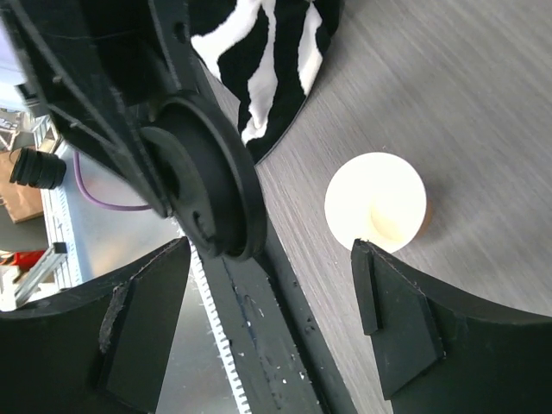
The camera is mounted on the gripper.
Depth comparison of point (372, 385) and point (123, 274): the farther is point (372, 385).
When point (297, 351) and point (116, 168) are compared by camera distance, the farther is point (297, 351).
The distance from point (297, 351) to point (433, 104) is 0.325 m.
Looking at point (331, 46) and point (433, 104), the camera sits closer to point (433, 104).
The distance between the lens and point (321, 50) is 0.400 m.
